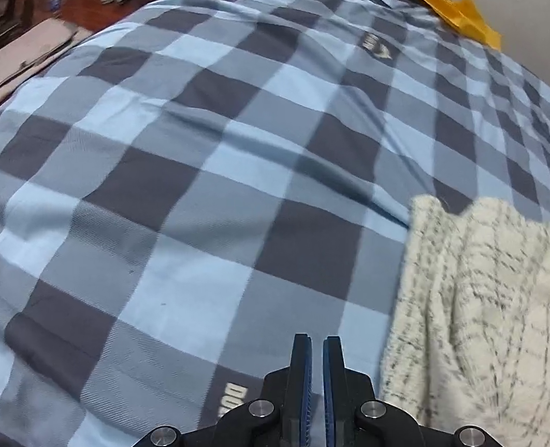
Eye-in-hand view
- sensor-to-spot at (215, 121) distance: 0.307 meters
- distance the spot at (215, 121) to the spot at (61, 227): 0.176 meters
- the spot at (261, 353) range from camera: 0.209 meters
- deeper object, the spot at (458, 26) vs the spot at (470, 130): The spot at (458, 26)
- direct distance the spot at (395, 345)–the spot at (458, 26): 0.829 meters
